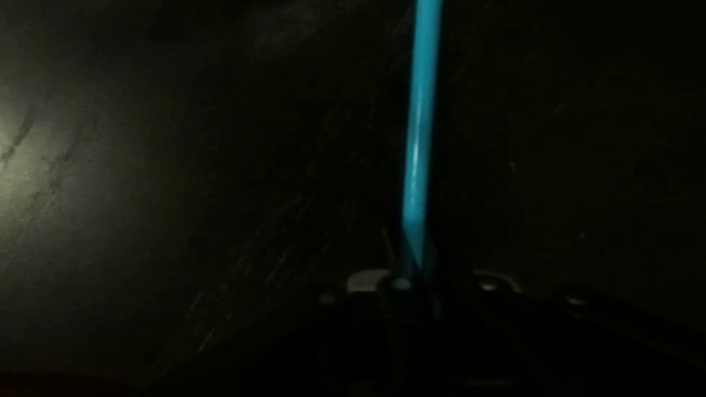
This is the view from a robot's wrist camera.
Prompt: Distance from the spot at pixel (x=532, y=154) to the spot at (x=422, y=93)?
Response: about 0.044 m

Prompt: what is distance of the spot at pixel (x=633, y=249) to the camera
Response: about 0.185 m

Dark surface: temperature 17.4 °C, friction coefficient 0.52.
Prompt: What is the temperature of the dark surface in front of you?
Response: The dark surface's temperature is 17.4 °C.

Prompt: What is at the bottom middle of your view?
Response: Your gripper

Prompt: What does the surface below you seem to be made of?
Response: Unclear, it's too dark

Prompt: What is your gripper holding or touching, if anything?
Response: A thin blue rod

